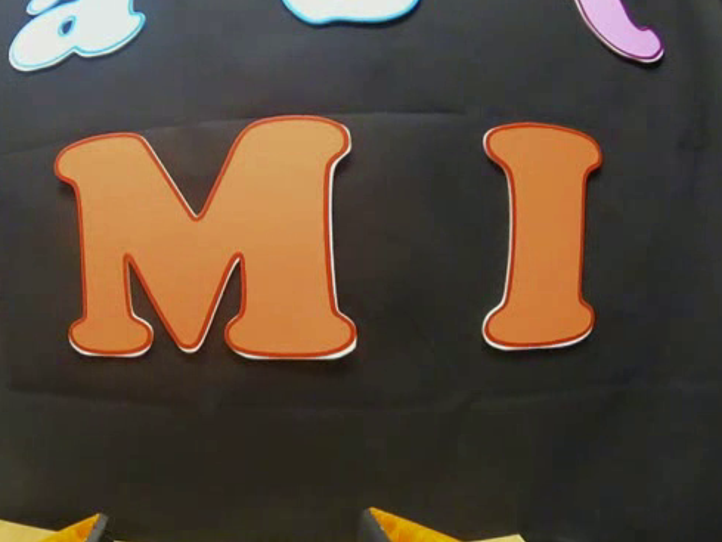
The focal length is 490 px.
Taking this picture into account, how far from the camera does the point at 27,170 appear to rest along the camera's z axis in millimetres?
538

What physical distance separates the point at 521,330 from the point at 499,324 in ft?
0.100

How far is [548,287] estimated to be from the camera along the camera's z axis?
1.825 ft

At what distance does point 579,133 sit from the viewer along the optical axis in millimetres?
556

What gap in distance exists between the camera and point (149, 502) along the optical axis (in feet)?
1.843

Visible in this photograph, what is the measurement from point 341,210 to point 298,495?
40.2cm

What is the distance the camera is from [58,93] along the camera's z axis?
21.02 inches

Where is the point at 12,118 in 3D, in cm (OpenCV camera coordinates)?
(-46.2, -27.6, 53.5)

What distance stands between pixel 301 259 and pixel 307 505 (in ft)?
1.175

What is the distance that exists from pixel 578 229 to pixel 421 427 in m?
0.331

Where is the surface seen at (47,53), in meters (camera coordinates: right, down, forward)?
(-0.403, -0.384, 0.532)

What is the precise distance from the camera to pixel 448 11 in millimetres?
548

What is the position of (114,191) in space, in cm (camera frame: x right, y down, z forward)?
(-28.3, -11.8, 52.0)

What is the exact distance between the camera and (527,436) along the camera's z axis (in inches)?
22.31

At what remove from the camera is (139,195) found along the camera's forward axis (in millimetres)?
520

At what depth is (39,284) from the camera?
0.544 metres

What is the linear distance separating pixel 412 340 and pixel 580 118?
0.391 metres

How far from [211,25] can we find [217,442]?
0.606m
